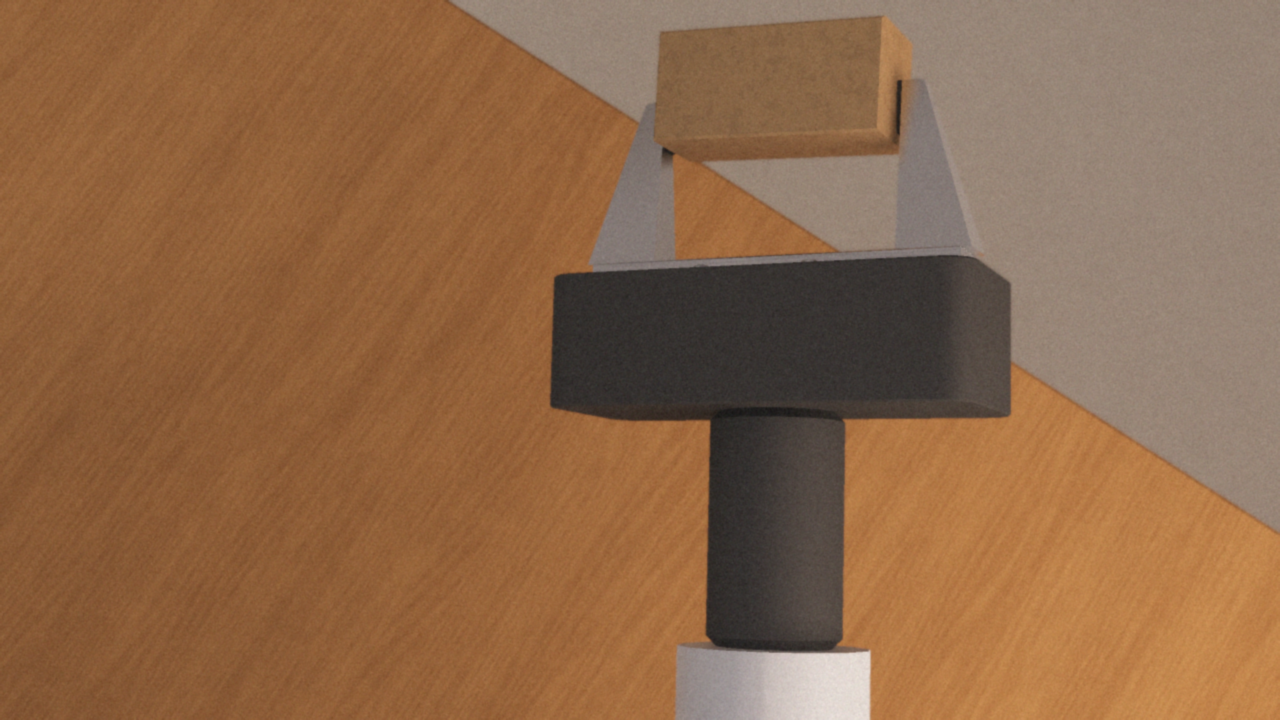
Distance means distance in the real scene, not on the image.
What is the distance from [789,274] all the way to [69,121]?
14.97 inches

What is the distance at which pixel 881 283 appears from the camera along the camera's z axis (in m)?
0.47

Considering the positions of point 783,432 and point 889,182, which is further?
point 889,182

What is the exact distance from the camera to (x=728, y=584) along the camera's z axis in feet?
1.62

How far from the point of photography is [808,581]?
0.49 m

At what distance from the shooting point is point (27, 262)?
0.71 metres

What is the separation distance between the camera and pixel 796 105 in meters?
0.51

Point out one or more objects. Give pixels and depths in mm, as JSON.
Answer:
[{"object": "box", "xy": [781, 90], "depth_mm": 509}]

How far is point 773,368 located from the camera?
48.5 cm

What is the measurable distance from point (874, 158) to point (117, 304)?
3.598 feet

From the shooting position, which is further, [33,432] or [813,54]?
[33,432]

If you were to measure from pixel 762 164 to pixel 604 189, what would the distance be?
961 millimetres

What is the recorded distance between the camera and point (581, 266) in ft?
2.40

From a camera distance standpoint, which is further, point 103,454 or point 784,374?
point 103,454

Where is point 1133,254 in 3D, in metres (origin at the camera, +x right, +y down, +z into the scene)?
(0.495, -0.106, 1.699)

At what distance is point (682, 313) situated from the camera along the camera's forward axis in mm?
499

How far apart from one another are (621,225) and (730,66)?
61mm

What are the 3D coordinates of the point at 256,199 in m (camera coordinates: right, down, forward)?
(-0.164, -0.069, 0.725)
